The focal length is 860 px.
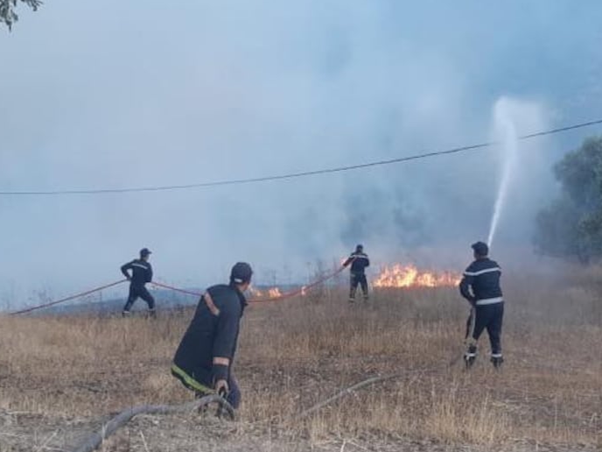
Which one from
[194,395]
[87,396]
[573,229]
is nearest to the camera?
[194,395]

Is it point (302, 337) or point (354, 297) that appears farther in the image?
point (354, 297)

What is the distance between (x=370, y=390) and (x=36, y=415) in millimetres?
4761

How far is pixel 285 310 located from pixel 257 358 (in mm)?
7140

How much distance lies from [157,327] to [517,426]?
9.93 metres

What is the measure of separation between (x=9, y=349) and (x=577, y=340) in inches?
413

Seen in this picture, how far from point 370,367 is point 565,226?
33497 millimetres

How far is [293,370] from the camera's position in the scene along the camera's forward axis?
1261 cm

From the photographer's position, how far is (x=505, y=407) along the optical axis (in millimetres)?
9573

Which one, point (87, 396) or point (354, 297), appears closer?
point (87, 396)

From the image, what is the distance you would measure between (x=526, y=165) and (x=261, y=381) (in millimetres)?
57328

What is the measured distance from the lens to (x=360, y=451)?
6024 millimetres

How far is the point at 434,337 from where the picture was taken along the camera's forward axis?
49.7ft

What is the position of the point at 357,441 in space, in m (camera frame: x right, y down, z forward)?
(0.42, 1.61, 6.35)

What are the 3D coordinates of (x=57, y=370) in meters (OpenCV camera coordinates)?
(-3.43, 2.05, 12.29)

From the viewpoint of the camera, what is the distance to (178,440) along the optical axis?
19.7 ft

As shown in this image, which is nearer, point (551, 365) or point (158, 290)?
point (551, 365)

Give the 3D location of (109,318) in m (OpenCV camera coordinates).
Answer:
(-4.04, 1.96, 18.39)

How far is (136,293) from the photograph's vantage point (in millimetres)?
18922

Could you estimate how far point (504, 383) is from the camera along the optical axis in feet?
37.6

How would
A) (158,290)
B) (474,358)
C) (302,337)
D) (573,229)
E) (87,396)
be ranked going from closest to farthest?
(87,396) → (474,358) → (302,337) → (158,290) → (573,229)

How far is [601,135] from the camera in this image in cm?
4272

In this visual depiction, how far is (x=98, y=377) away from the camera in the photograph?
458 inches
